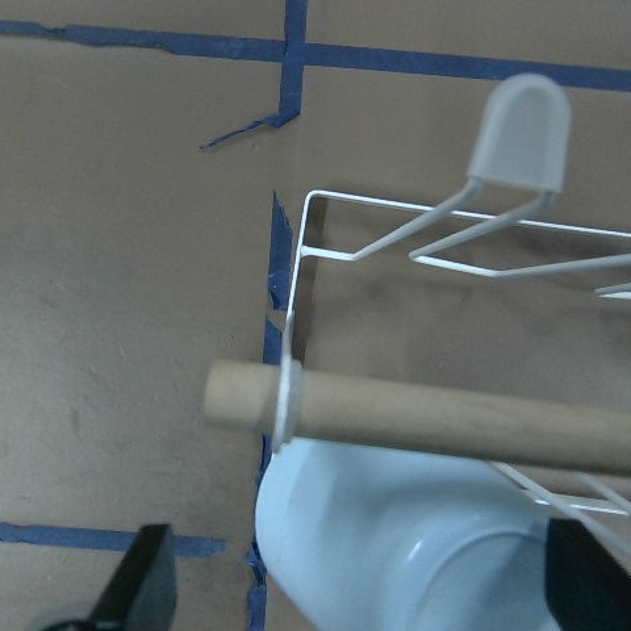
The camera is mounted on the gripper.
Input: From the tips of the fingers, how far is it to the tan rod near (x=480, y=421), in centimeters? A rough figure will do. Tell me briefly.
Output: Measured at the fingertips, my distance to the tan rod near (x=480, y=421) is 6 centimeters.
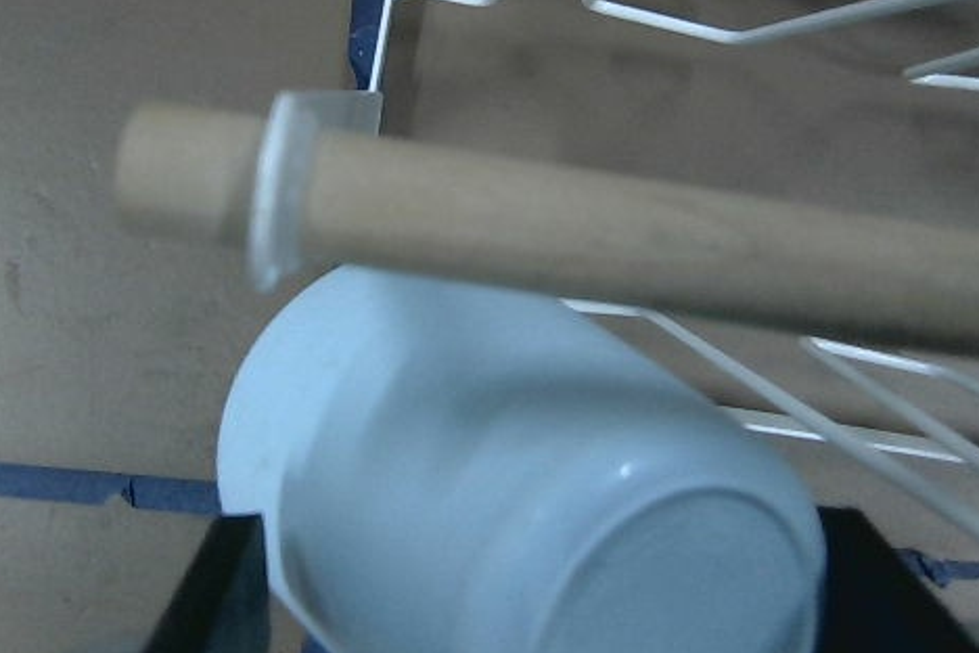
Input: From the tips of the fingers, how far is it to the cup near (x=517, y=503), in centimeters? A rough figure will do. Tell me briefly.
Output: Measured at the fingertips, my distance to the cup near (x=517, y=503) is 6 centimeters.
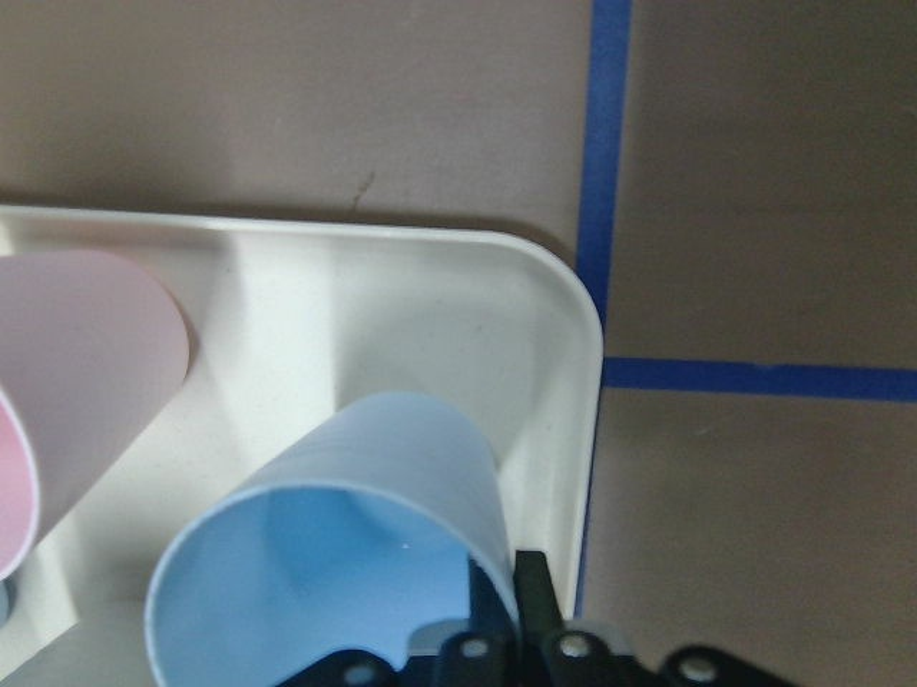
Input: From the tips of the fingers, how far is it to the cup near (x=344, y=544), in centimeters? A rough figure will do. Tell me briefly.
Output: Measured at the fingertips, my distance to the cup near (x=344, y=544) is 6 centimeters.
